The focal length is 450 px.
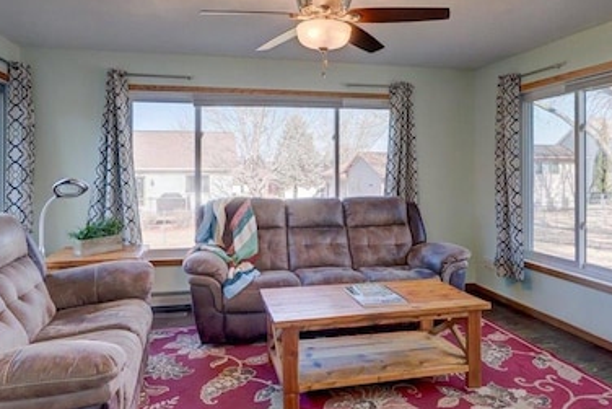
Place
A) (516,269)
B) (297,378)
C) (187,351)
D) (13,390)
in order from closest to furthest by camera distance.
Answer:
(13,390), (297,378), (187,351), (516,269)

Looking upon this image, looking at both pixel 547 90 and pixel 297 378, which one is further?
pixel 547 90

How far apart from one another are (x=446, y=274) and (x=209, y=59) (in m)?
2.94

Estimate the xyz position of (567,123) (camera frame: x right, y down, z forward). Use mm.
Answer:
(2272, -718, 3833)

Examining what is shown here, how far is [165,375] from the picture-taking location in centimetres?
306

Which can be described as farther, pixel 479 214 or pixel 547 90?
pixel 479 214

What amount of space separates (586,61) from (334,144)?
236 centimetres

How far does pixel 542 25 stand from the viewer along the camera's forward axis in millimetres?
3292

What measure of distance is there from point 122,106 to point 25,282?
77.7 inches

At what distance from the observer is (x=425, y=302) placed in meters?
2.83

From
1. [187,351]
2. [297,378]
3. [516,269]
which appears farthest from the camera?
[516,269]

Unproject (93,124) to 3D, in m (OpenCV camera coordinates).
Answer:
(-1.98, -0.76, 4.20)

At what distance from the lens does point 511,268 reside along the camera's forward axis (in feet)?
13.9

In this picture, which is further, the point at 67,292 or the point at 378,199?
the point at 378,199

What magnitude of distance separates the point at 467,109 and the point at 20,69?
14.3ft

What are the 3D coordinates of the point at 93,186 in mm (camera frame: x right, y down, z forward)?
(-1949, -183, 4182)

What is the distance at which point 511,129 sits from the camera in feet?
13.7

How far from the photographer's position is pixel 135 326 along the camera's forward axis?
8.27 feet

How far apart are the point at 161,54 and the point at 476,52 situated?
9.81 feet

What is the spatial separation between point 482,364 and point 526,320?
1249 mm

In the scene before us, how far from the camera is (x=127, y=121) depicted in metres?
4.09

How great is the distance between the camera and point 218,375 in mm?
3046

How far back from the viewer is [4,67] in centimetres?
364
